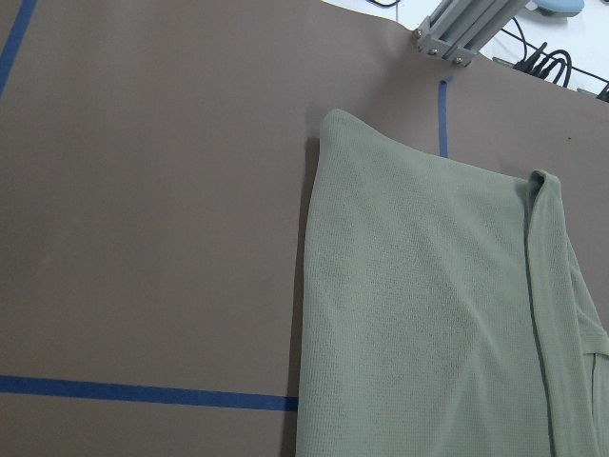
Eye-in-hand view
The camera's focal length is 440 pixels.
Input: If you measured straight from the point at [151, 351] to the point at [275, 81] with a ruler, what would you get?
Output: 10.3 inches.
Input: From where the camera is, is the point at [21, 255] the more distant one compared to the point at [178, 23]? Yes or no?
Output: No.
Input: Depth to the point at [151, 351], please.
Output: 12.0 inches.
